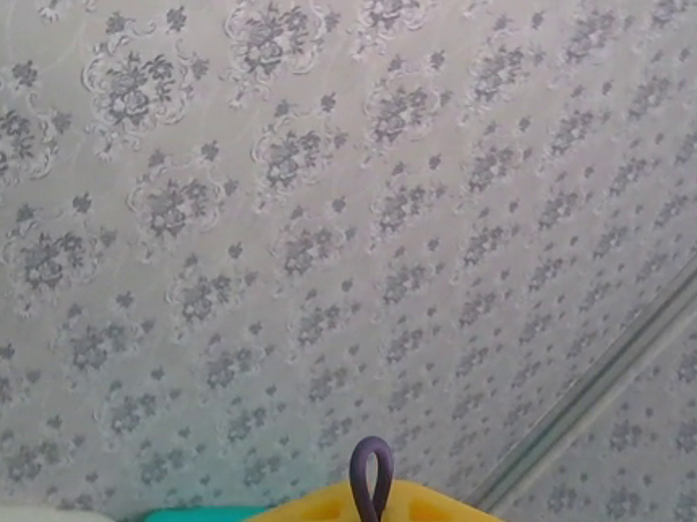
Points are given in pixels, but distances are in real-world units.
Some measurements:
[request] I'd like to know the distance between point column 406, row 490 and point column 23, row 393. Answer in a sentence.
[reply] The segment joining point column 406, row 490 and point column 23, row 393 has a length of 46.9 centimeters.
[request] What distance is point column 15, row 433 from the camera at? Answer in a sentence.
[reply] The estimated depth of point column 15, row 433 from the camera is 49.5 centimeters.
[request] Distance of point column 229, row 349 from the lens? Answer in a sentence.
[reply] From the lens, point column 229, row 349 is about 54.1 centimeters away.
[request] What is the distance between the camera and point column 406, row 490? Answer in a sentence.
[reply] Relative to the camera, point column 406, row 490 sits at a depth of 8.5 centimeters.
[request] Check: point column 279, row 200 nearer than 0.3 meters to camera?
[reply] no
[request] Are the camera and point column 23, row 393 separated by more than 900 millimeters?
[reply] no
